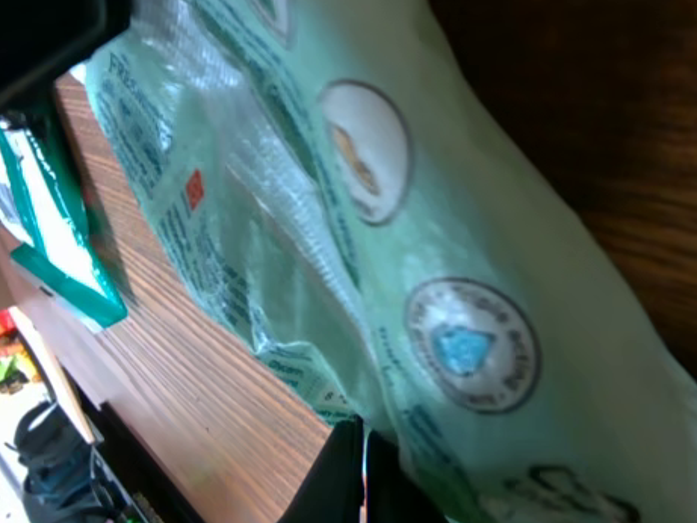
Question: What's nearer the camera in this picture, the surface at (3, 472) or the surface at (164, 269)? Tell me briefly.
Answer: The surface at (164, 269) is closer to the camera.

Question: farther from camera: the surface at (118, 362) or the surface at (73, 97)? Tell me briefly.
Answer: The surface at (118, 362), I'd say.

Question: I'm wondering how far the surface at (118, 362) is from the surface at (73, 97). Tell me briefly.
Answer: Somewhere around 20.6 centimeters.

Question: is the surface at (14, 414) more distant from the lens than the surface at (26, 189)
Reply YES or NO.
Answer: YES.

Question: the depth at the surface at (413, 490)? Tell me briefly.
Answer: I'd say 6.5 centimeters.

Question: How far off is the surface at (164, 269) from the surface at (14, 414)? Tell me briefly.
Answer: 265.9 centimeters

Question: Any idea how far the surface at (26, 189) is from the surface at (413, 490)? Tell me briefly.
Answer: Around 25.5 centimeters.

